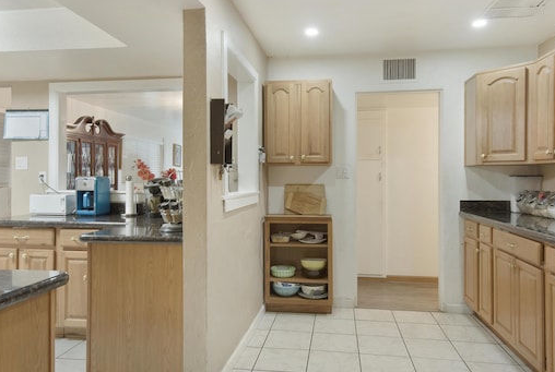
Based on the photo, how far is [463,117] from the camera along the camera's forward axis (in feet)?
12.2

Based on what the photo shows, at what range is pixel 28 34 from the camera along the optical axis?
296 cm

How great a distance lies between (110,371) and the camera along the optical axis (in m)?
2.20

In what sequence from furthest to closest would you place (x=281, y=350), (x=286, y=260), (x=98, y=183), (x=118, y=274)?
1. (x=286, y=260)
2. (x=98, y=183)
3. (x=281, y=350)
4. (x=118, y=274)

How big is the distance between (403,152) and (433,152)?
0.35 meters

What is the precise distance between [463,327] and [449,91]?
2.13m

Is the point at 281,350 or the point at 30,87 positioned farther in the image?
the point at 30,87

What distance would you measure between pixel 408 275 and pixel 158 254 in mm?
3634

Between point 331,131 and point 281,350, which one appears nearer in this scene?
point 281,350

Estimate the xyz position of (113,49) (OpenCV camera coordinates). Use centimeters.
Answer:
(-122, -101, 293)

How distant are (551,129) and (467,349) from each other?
1.67 metres

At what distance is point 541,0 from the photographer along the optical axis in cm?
273

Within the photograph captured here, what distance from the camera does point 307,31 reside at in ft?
10.7

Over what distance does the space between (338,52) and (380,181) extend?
182cm

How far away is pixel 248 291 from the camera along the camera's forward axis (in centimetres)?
309

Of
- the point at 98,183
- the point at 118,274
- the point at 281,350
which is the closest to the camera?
the point at 118,274

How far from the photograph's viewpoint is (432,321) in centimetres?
345

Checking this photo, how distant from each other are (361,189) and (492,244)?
2.10 m

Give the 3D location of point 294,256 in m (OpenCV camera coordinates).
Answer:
(0.17, 0.72, 3.95)

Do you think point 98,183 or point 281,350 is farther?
point 98,183

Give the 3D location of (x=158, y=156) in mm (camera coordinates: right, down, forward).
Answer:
(-1304, -322, 4327)

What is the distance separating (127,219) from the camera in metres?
3.09

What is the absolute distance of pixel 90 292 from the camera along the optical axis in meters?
2.19
